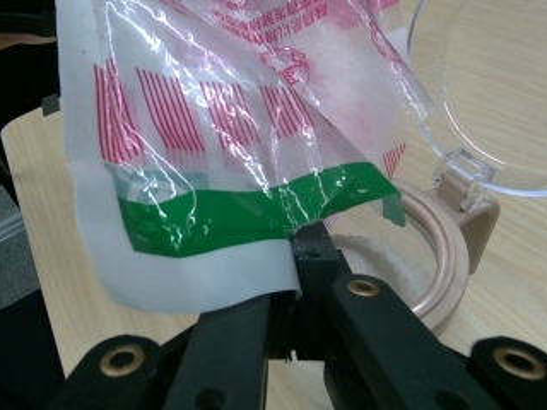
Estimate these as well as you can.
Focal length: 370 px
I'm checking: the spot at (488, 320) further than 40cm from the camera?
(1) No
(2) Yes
1
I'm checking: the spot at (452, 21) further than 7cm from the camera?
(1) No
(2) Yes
2
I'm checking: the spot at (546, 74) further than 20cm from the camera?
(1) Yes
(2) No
1
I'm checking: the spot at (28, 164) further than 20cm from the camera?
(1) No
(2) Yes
2
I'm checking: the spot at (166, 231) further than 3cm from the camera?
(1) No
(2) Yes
2
